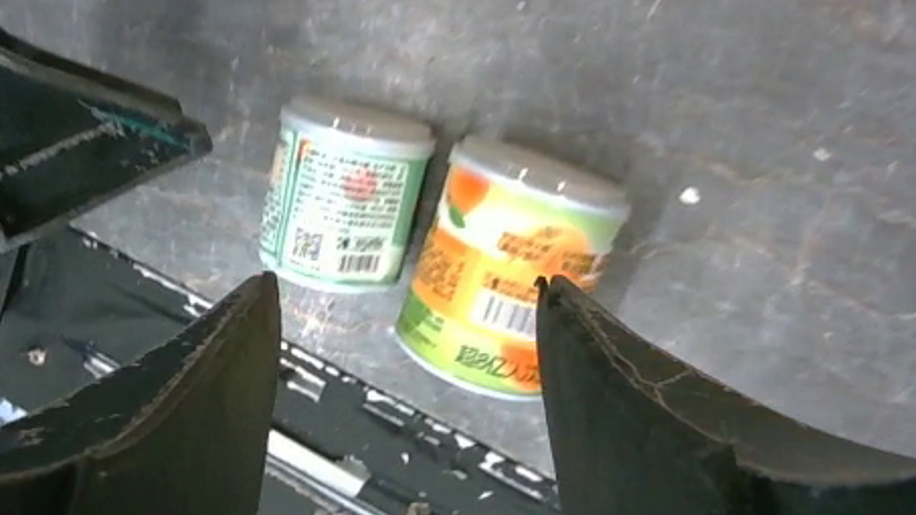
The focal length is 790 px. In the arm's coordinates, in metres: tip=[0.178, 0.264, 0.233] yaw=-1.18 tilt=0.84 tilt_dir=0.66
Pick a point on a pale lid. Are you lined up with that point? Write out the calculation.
Pale lid: pixel (518, 166)
Going straight down, the gripper lands at: (523, 225)
Gap right in the image ≈ -0.002 m
Gap up in the image ≈ 0.021 m
Image right, in the arm's axes = (cos(yaw), sin(yaw)) = (cos(-1.18), sin(-1.18)) = (0.381, -0.925)
Image up, in the arm's axes = (-sin(yaw), cos(yaw)) = (0.925, 0.381)
Move = gap right · image right + gap up · image up = -0.002 · (0.381, -0.925) + 0.021 · (0.925, 0.381) = (0.019, 0.010) m
Goal = tip + move = (0.178, 0.264) + (0.019, 0.010) = (0.197, 0.274) m
Distance to move = √(0.019² + 0.010²) = 0.021 m
Lined up (within 0.02 m)? 0.021 ≥ 0.02, so no
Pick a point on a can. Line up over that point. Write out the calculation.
Can: pixel (350, 162)
Going straight down, the gripper lands at: (523, 225)
Gap right in the image ≈ -0.070 m
Gap up in the image ≈ 0.022 m
Image right, in the arm's axes = (cos(yaw), sin(yaw)) = (cos(-1.18), sin(-1.18)) = (0.381, -0.925)
Image up, in the arm's axes = (-sin(yaw), cos(yaw)) = (0.925, 0.381)
Move = gap right · image right + gap up · image up = -0.070 · (0.381, -0.925) + 0.022 · (0.925, 0.381) = (-0.006, 0.073) m
Goal = tip + move = (0.178, 0.264) + (-0.006, 0.073) = (0.172, 0.337) m
Distance to move = √((-0.006)² + 0.073²) = 0.073 m
Lined up before the move (within 0.02 m)? 0.073 ≥ 0.02, so no
